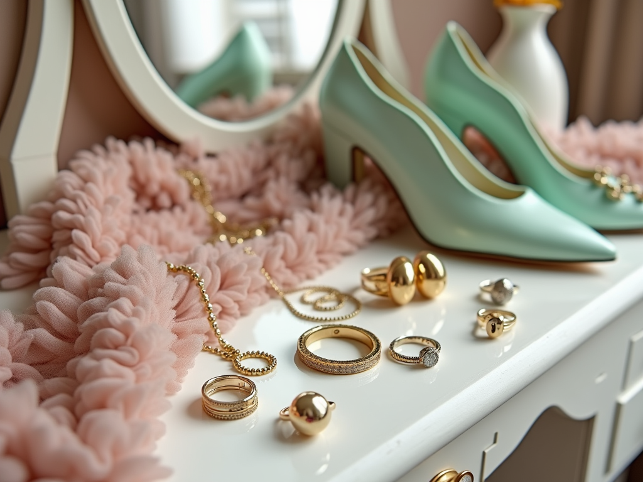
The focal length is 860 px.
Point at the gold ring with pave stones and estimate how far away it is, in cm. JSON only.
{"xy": [339, 364], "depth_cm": 40.6}
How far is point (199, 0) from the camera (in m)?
0.59
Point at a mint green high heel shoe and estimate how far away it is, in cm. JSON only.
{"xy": [437, 171], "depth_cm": 53.6}
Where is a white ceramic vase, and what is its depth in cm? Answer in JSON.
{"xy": [532, 63], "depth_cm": 69.2}
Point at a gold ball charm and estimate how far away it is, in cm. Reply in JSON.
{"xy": [309, 412], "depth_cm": 36.5}
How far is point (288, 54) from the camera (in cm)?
65.4
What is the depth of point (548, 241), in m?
0.51
